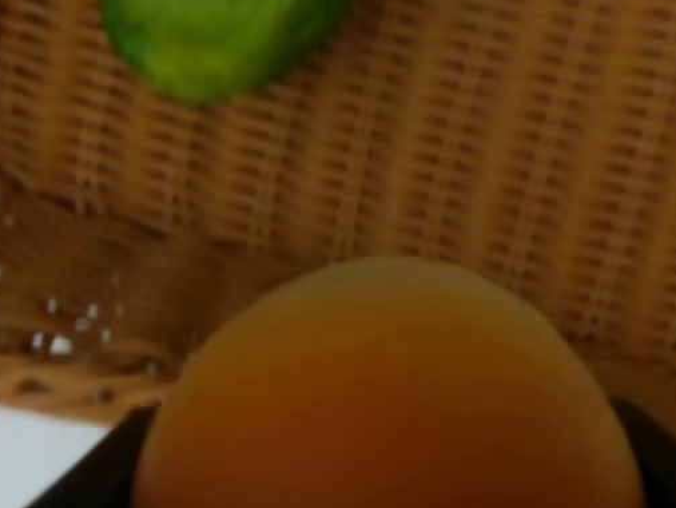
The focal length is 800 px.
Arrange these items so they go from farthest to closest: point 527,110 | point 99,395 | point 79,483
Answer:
point 527,110 → point 99,395 → point 79,483

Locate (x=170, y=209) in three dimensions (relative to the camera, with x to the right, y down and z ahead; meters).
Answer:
(-0.047, -0.013, 0.229)

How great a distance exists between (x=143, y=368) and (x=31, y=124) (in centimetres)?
8.7

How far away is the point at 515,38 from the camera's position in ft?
0.706

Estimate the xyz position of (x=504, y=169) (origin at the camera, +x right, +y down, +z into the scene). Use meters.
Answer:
(0.046, -0.024, 0.224)

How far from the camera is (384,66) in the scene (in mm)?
219

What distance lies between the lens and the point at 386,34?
0.218 meters

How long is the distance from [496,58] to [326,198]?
60 millimetres

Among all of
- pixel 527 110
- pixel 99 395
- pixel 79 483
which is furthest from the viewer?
pixel 527 110

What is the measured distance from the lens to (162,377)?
17.5cm

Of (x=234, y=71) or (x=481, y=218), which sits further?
(x=481, y=218)

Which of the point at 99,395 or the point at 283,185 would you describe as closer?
the point at 99,395

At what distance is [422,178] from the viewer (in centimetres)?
22.7

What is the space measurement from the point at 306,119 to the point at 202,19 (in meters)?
0.060

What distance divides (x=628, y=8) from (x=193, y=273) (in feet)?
0.438

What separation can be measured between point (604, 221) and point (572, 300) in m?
0.024

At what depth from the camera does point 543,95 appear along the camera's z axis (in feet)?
0.716

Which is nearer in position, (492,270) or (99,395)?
(99,395)

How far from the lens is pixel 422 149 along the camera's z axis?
0.735 feet

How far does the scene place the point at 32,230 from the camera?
21.6cm

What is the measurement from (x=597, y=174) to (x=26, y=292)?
0.151m

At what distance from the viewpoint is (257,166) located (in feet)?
0.743

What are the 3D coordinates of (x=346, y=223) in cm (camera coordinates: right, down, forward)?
(0.2, -0.9, 22.9)
